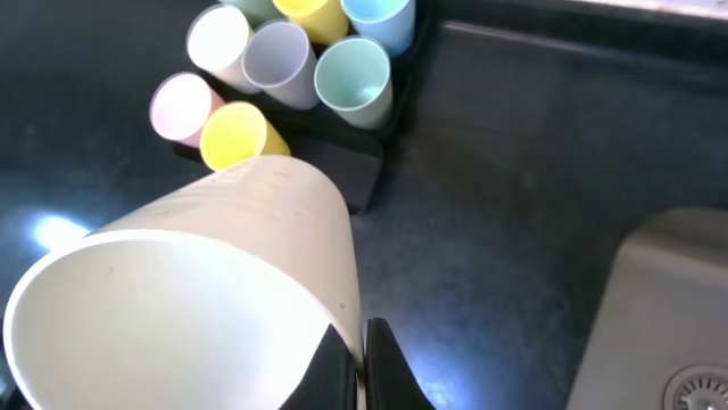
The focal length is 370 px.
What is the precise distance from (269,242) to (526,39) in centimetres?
42.5

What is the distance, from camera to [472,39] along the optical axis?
421 millimetres

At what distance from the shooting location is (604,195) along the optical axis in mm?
361

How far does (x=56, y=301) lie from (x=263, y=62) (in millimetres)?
345

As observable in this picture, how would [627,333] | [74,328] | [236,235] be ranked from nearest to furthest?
[236,235], [74,328], [627,333]

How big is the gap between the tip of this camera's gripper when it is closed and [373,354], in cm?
2.0

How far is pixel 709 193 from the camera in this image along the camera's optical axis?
1.120 feet

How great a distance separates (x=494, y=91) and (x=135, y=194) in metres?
0.47

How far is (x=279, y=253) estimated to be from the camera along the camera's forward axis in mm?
86

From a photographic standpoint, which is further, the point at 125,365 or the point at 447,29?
the point at 447,29

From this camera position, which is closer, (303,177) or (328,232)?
(328,232)

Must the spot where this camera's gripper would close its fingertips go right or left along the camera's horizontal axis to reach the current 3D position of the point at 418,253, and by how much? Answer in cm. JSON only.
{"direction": "right", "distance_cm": 5.9}

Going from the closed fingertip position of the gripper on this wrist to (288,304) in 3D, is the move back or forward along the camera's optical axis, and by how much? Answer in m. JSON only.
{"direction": "forward", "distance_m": 0.046}

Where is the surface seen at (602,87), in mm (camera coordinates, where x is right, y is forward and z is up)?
(247, 380, 125)

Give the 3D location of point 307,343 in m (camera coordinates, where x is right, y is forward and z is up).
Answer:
(-0.020, 0.137, -0.050)

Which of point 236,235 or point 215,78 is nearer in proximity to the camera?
point 236,235

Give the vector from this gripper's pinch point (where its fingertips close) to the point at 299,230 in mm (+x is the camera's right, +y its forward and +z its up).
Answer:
(-18, 4, 24)

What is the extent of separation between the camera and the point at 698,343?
12.77 inches

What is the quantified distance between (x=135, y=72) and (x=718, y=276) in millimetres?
722

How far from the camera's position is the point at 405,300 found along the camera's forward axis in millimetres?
388

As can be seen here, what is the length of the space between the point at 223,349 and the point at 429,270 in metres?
0.28

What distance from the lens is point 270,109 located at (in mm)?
432

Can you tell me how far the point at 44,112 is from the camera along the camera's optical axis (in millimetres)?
565

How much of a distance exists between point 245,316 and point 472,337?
283 millimetres

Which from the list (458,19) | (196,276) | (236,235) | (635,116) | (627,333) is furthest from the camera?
(458,19)

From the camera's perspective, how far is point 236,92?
0.45 metres

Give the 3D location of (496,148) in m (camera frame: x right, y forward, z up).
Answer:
(0.142, 0.393, 0.063)
